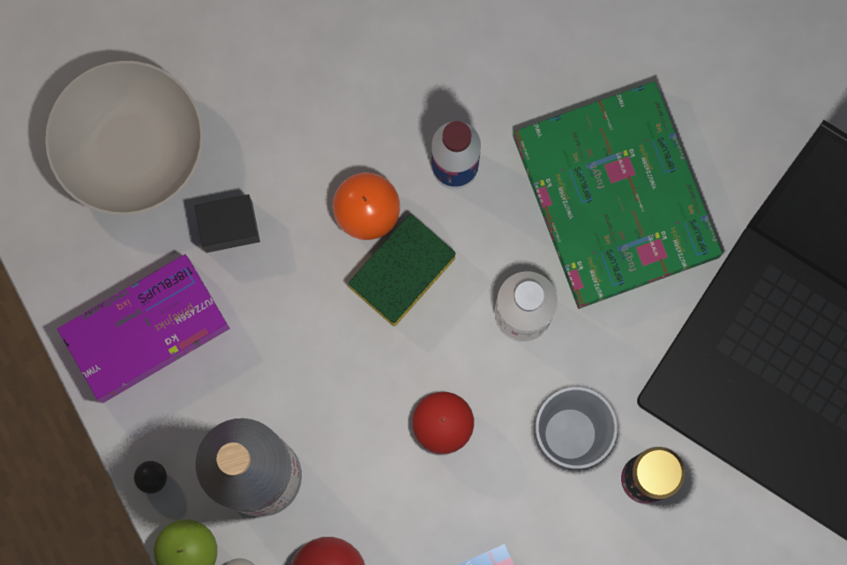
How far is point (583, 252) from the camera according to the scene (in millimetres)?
2138

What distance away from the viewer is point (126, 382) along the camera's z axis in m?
2.108

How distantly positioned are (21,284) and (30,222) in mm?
70

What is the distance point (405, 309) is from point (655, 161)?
1.046ft

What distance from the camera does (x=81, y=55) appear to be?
86.75 inches

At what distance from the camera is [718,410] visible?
213.0 cm

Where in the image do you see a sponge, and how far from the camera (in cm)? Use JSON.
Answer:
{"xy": [402, 270], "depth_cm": 213.1}

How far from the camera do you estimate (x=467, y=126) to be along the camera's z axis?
2031 millimetres

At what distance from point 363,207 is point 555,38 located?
301mm

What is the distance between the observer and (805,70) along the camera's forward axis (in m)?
2.198

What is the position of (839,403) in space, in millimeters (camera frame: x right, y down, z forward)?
(449, 130, 2130)

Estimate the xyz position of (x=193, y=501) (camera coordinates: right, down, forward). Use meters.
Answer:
(-0.248, 0.237, 2.129)

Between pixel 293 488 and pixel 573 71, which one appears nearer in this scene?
pixel 293 488

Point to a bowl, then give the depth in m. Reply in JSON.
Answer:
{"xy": [123, 138], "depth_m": 2.185}

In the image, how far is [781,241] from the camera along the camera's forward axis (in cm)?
214.7

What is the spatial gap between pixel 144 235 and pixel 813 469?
771 mm

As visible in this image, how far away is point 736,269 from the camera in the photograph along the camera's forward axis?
2153 millimetres
